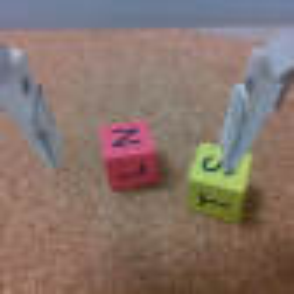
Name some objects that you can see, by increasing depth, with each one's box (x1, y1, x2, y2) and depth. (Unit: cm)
1. yellow letter cube: [189, 144, 252, 224]; 23.0 cm
2. red letter cube: [98, 119, 158, 189]; 24.2 cm

